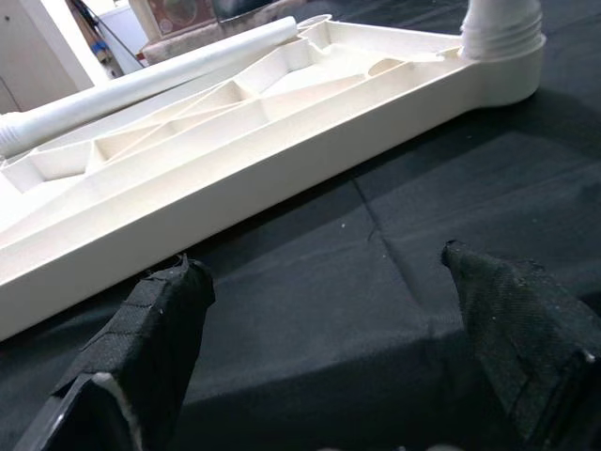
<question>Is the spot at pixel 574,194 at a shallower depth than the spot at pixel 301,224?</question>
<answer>yes</answer>
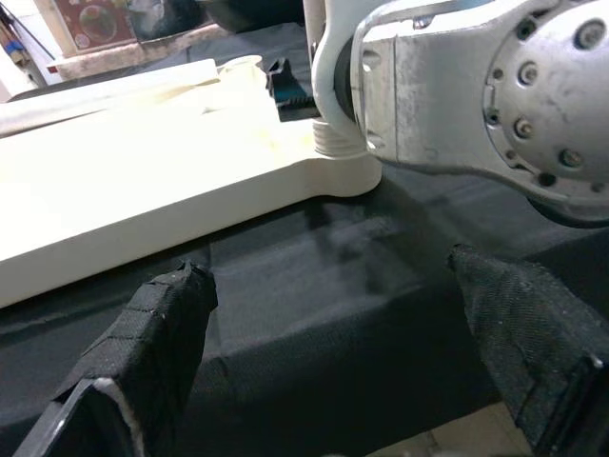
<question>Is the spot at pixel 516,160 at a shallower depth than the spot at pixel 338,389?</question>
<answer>yes</answer>
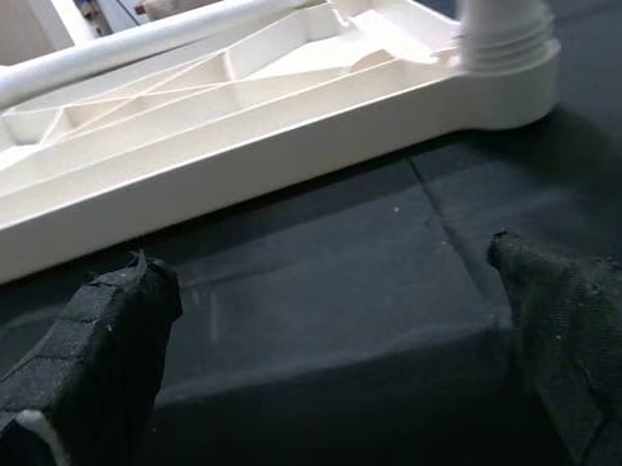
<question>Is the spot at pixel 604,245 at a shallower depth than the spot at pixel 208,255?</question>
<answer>yes</answer>
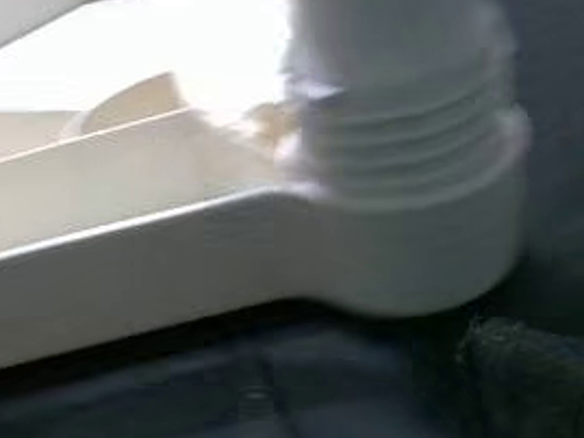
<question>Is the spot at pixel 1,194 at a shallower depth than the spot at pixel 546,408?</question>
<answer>no</answer>
